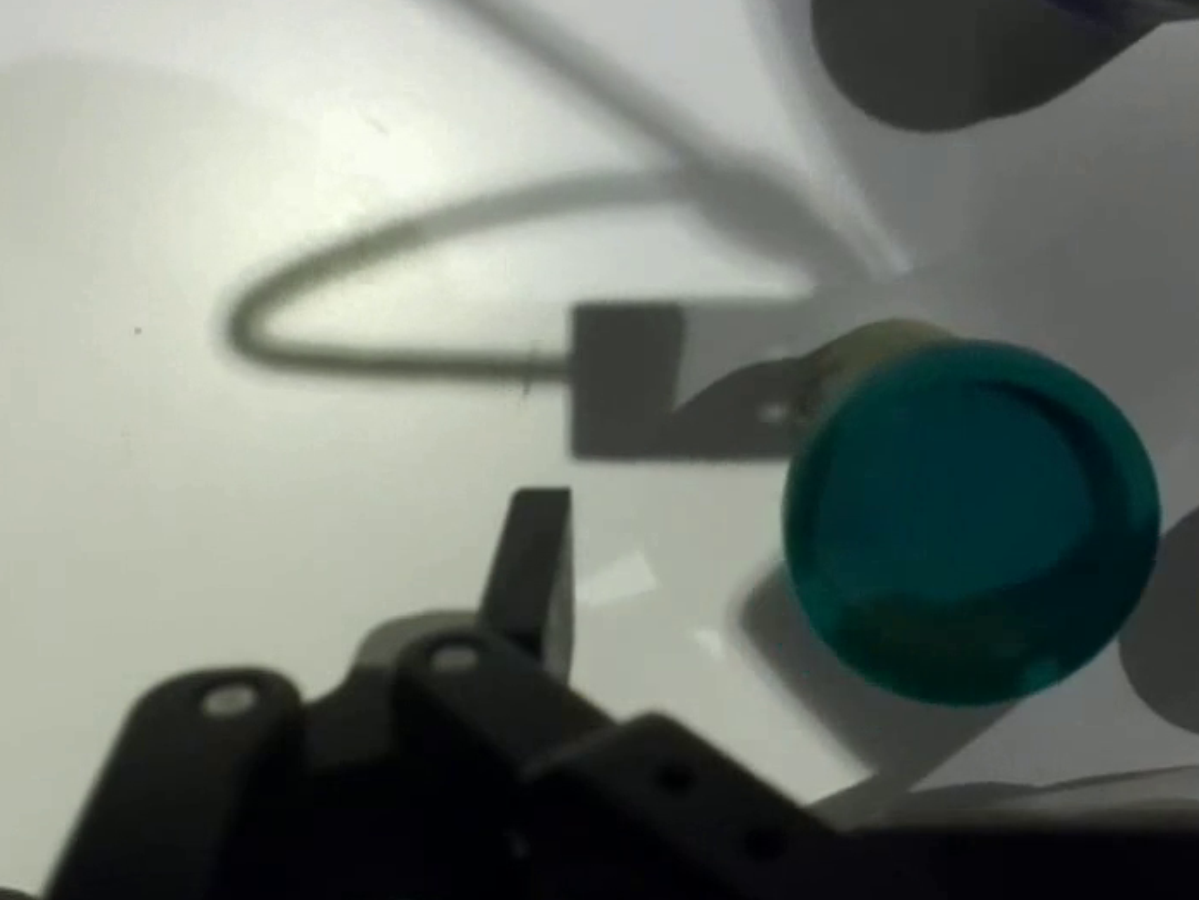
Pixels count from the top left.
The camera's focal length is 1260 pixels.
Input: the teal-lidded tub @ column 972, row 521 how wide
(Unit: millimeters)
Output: It measures about 51 mm.
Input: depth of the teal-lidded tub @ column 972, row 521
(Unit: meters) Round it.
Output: Roughly 0.18 m.
